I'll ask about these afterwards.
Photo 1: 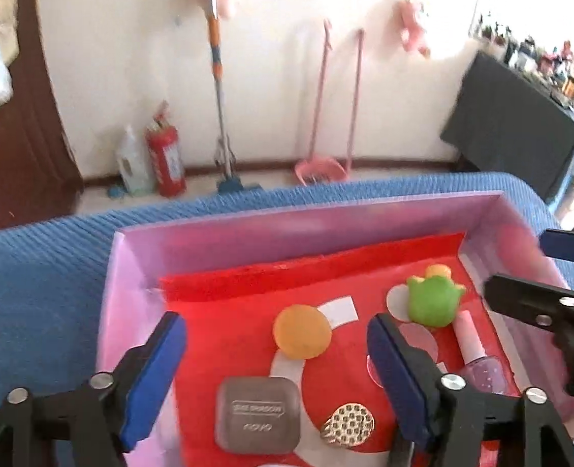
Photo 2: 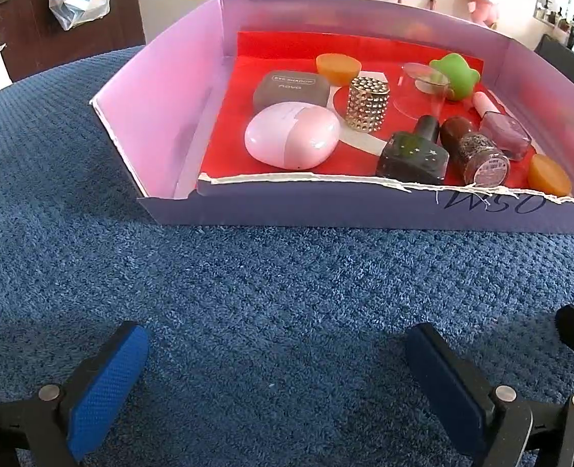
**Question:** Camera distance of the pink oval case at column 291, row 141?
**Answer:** It's 14.2 cm away.

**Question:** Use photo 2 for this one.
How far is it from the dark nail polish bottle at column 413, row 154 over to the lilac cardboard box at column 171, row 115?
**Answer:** Looks like 12.7 cm.

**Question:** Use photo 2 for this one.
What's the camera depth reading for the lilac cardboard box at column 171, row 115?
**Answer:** The lilac cardboard box at column 171, row 115 sits about 15.3 cm away.

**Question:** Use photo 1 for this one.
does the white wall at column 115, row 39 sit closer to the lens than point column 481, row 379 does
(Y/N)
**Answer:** N

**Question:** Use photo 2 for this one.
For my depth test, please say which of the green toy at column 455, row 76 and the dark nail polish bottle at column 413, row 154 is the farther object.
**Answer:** The green toy, by depth.

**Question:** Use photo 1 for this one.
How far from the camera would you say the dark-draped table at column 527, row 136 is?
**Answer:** The dark-draped table at column 527, row 136 sits about 94.1 cm away.

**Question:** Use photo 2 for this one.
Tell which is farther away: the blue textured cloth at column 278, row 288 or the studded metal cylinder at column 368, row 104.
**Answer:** The studded metal cylinder is the farther one.

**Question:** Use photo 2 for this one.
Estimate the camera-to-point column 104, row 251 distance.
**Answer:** Roughly 13.0 cm from the viewpoint.

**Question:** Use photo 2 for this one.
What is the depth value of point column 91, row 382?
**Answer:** About 6.5 cm from the camera.

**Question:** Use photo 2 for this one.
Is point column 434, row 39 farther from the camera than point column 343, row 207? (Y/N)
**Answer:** Y

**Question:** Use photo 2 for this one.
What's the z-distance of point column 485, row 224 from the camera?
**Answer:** 13.3 cm or so.

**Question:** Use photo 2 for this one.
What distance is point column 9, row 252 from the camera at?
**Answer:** It's about 12.6 cm away.

